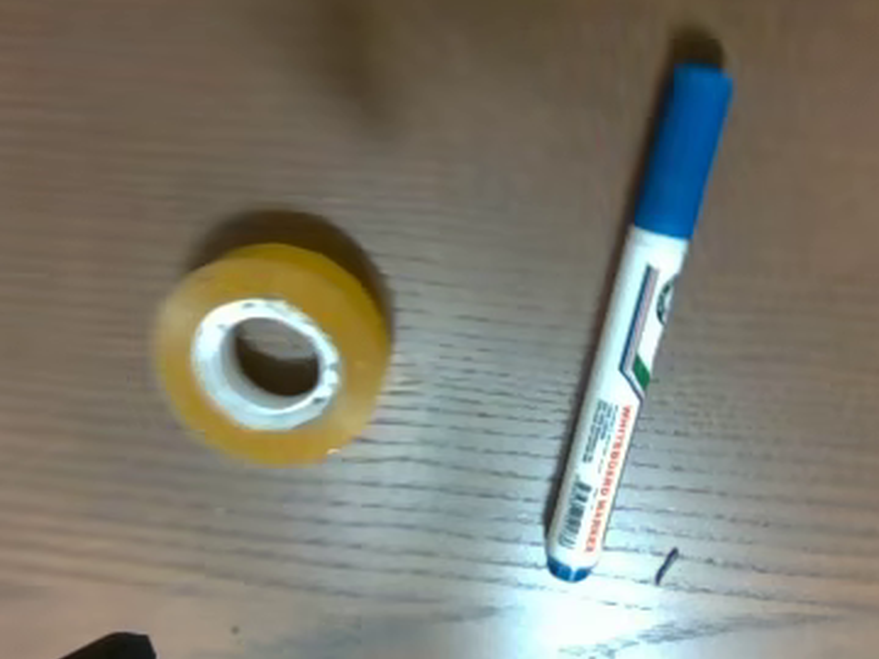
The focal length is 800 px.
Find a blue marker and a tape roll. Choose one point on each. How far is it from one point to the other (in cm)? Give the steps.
Blue marker: at (689, 130), depth ≈ 18.2 cm
Tape roll: at (269, 281), depth ≈ 18.8 cm
Gap in the image plane ≈ 10.4 cm
Depth gap = 18.8 − 18.2 = 0.6 cm
Distance = √(gap in the image plane² + depth gap²) = √(10.4² + 0.6²) = 10.4 cm
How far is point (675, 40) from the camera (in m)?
0.19
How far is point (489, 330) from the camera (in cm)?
21.2
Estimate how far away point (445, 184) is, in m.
0.20
